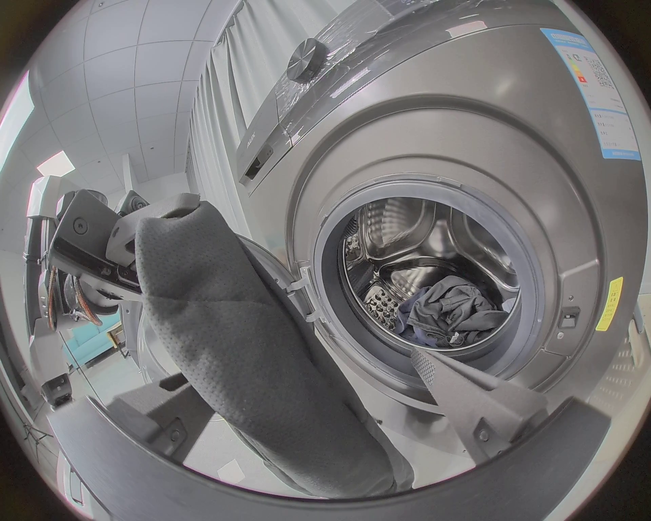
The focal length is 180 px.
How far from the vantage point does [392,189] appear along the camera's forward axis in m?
0.162

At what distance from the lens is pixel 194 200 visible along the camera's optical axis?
7.4 centimetres

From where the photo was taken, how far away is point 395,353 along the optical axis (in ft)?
1.029

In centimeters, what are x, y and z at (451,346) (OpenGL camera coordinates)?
(23.5, -16.3, -26.8)

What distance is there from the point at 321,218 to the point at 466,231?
1.127 feet

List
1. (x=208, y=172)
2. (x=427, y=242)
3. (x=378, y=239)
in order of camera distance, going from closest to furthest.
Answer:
(x=427, y=242) < (x=378, y=239) < (x=208, y=172)

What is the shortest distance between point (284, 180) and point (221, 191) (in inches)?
56.57

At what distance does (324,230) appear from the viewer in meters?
0.255

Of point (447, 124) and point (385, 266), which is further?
point (385, 266)

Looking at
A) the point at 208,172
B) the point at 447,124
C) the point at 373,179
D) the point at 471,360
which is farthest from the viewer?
the point at 208,172

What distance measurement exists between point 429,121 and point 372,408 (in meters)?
0.583

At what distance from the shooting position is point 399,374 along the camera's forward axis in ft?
0.878

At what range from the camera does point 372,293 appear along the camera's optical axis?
1.816 feet

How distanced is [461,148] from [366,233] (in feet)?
1.470

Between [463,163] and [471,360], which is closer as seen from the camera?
[463,163]

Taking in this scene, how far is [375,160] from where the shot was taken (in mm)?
168

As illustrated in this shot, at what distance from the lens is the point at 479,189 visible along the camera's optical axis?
11.2cm

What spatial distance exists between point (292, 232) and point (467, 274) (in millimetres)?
429

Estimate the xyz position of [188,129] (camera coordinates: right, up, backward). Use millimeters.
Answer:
(-2398, 2274, -2122)

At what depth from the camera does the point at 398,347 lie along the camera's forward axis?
325mm

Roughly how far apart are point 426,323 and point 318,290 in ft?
0.822

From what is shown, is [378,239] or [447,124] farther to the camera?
[378,239]

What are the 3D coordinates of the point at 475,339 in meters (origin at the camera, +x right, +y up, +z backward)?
(0.273, -0.145, -0.243)
